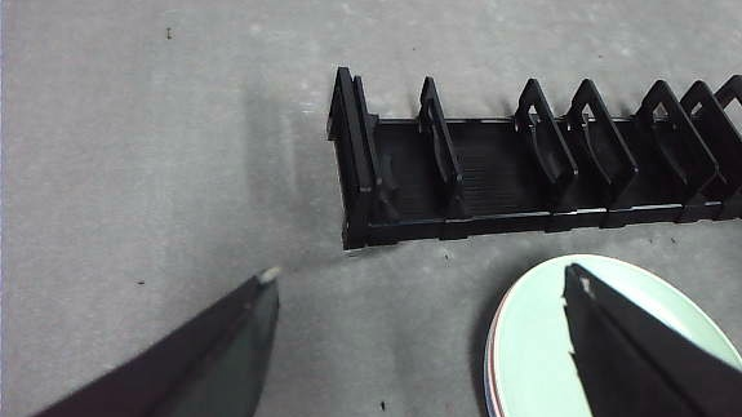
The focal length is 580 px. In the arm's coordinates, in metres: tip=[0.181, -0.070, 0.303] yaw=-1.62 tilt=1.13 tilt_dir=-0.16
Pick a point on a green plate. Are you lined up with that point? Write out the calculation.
Green plate: at (536, 376)
Going straight down, the gripper lands: below the picture
Gap right in the picture ≈ 0.143 m
Gap up in the picture ≈ 0.102 m
Picture right, in the arm's axes = (cos(yaw), sin(yaw)) = (cos(-1.62), sin(-1.62)) = (-0.049, -0.999)
Picture up, in the arm's axes = (-sin(yaw), cos(yaw)) = (0.999, -0.049)
Move = gap right * picture right + gap up * picture up = 0.143 * (-0.049, -0.999) + 0.102 * (0.999, -0.049) = (0.095, -0.148) m
Target = tip + move = (0.181, -0.070) + (0.095, -0.148) = (0.276, -0.218) m
Distance to move = sqrt(0.095^2 + (-0.148)^2) = 0.176 m
Lined up (within 0.02 m)? 0.176 >= 0.02, so no
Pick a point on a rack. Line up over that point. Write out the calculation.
Rack: at (439, 143)
Going straight down, the gripper lands: below the picture
Gap right in the picture ≈ 0.060 m
Gap up in the picture ≈ 0.248 m
Picture right, in the arm's axes = (cos(yaw), sin(yaw)) = (cos(-1.62), sin(-1.62)) = (-0.049, -0.999)
Picture up, in the arm's axes = (-sin(yaw), cos(yaw)) = (0.999, -0.049)
Move = gap right * picture right + gap up * picture up = 0.060 * (-0.049, -0.999) + 0.248 * (0.999, -0.049) = (0.245, -0.072) m
Target = tip + move = (0.181, -0.070) + (0.245, -0.072) = (0.426, -0.142) m
Distance to move = sqrt(0.245^2 + (-0.072)^2) = 0.255 m
Lined up to begin with (within 0.02 m)? 0.255 >= 0.02, so no
